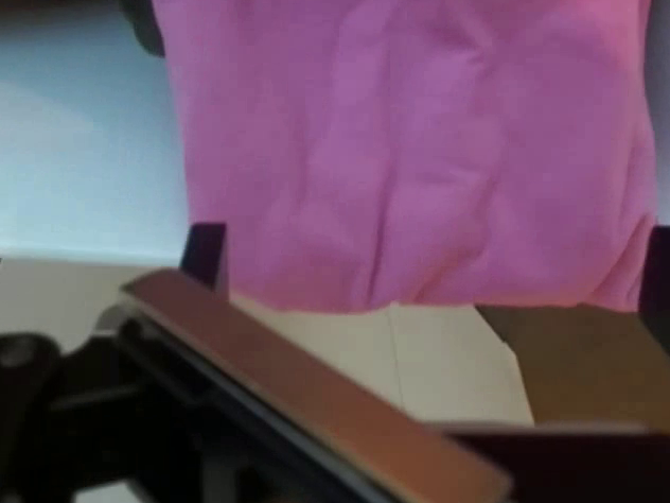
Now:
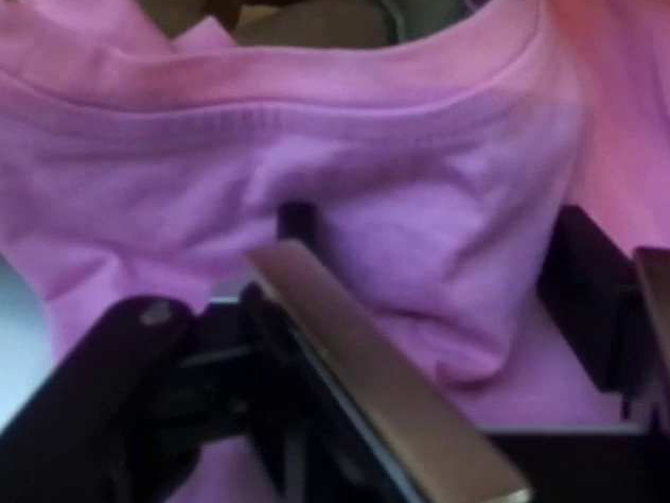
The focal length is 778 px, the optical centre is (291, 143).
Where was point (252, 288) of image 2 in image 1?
on the gripper
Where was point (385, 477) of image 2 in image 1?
on the gripper
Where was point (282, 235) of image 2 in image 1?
moved
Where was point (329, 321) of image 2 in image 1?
on the gripper
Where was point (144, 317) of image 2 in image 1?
on the gripper
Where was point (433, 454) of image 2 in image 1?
on the gripper
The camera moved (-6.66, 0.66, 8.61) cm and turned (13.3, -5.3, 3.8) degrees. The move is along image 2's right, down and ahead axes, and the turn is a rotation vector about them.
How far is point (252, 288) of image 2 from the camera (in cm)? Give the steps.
Same point in image 1: it moves with the camera, so can't triangulate
Estimated depth ≈ 12.3 cm
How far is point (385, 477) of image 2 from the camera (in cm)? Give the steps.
Same point in image 1: it moves with the camera, so can't triangulate
Estimated depth ≈ 7.9 cm
